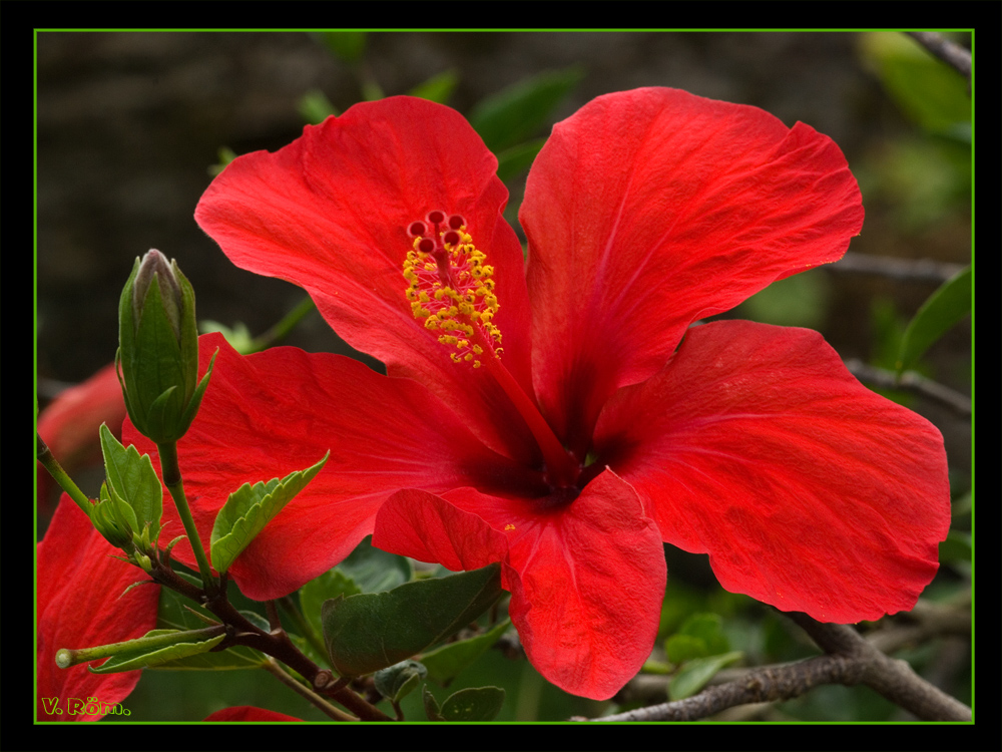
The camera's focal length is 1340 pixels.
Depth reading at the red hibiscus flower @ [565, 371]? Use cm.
22.9 centimetres

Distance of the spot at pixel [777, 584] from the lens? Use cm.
19.6 centimetres

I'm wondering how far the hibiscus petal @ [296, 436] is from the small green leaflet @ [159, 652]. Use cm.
4.2 centimetres

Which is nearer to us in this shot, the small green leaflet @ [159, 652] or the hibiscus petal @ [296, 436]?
the small green leaflet

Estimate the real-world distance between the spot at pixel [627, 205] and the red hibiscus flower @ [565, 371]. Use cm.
3.0 centimetres

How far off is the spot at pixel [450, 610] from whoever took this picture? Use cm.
19.3 centimetres

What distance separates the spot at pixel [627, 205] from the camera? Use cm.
22.0 centimetres

